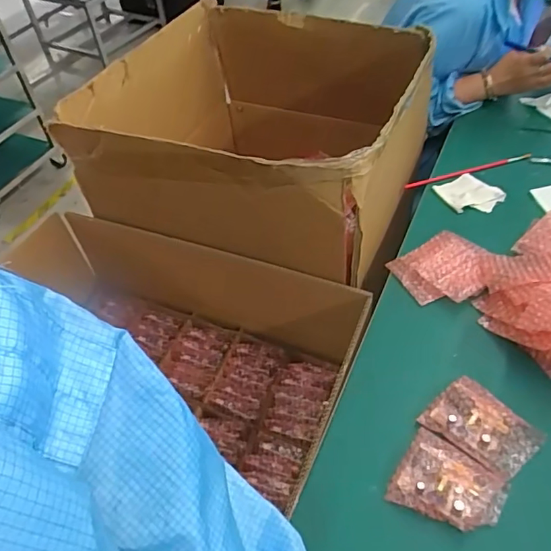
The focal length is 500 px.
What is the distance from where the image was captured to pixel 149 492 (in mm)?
360

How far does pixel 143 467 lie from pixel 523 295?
56.7cm

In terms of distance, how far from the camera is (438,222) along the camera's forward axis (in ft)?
3.001

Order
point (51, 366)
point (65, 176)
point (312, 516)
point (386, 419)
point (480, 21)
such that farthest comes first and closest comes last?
point (65, 176) > point (480, 21) > point (386, 419) > point (312, 516) > point (51, 366)

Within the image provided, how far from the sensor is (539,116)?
1.078m

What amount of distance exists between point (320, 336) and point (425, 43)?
1.953 feet

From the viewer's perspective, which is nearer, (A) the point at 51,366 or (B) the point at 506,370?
(A) the point at 51,366

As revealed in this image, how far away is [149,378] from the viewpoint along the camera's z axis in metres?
0.380

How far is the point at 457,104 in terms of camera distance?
3.643ft

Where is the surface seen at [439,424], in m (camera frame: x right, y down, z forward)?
(0.206, 0.187, 0.629)

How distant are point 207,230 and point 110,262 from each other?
30.1 centimetres

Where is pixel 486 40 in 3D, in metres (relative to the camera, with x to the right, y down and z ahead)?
(0.444, -0.495, 1.052)

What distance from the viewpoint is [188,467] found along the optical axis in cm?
37.3

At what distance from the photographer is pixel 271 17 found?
1.113m

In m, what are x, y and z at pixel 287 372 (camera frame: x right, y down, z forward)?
(0.024, 0.190, 0.978)

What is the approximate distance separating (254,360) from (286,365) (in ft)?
0.228

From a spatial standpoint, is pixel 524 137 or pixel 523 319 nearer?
pixel 523 319

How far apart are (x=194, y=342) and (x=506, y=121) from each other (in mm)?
826

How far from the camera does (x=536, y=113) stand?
1083 millimetres

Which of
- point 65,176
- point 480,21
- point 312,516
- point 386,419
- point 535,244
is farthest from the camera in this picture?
point 65,176

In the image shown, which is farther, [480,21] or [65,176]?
[65,176]

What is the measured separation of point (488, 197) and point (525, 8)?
500 mm

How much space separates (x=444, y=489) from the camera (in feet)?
1.864
